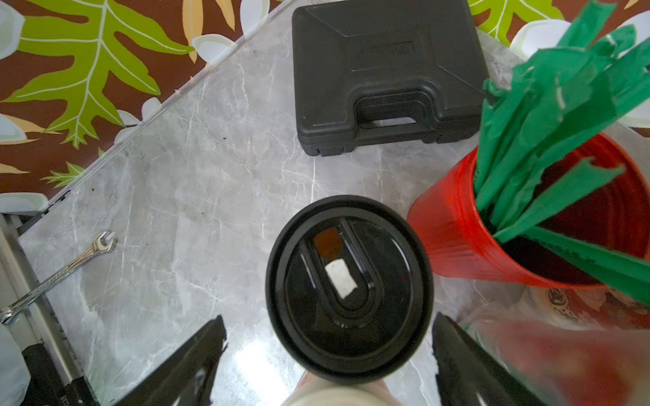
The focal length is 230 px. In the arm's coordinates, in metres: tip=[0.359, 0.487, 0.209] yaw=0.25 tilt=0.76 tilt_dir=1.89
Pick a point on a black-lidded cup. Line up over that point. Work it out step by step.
Black-lidded cup: at (348, 281)
Where the gripper would land: (326, 326)
Error right in the image ≈ 0.011 m
Error up in the image ≈ 0.019 m
Image right, in the arm's axes = (cos(yaw), sin(yaw)) = (cos(0.25), sin(0.25)) = (0.969, 0.247)
Image up, in the arm's axes = (-sin(yaw), cos(yaw)) = (-0.247, 0.969)
Move = error right × image right + error up × image up = 0.011 × (0.969, 0.247) + 0.019 × (-0.247, 0.969) = (0.006, 0.021) m
New position = tip + move = (0.359, 0.487) + (0.006, 0.021) = (0.365, 0.508) m
Distance to move = √(0.006² + 0.021²) = 0.022 m
Lined up before moving (within 0.02 m)? 0.022 ≥ 0.02, so no
